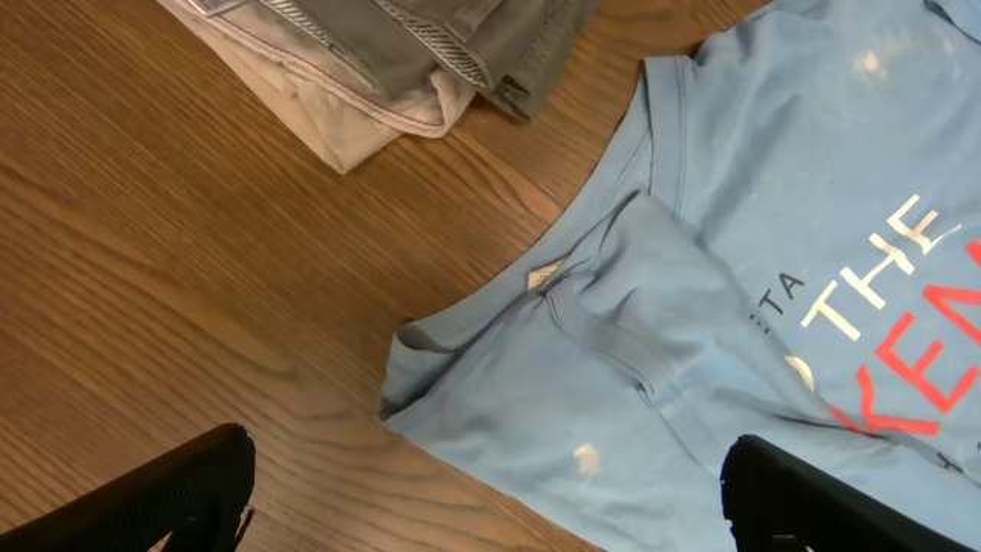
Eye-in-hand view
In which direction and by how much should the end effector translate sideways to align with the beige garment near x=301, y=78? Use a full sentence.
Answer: The left-right offset of the beige garment near x=301, y=78 with respect to the end effector is 9.5 cm to the left.
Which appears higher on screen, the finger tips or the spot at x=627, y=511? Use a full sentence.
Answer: The finger tips are higher in the picture.
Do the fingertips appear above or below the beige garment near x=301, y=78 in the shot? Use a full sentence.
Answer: The fingertips appear below the beige garment near x=301, y=78 in the shot.
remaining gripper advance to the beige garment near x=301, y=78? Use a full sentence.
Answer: Along the tool axis, the beige garment near x=301, y=78 sits beyond the tool tip by 19.5 cm.
